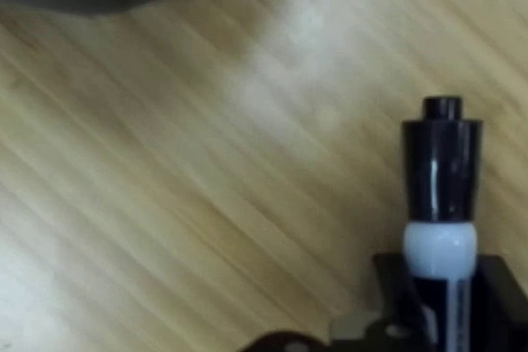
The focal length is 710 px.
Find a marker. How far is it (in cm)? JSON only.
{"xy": [441, 137], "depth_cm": 15.1}
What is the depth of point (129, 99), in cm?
17.7
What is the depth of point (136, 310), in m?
0.185
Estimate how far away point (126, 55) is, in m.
0.175
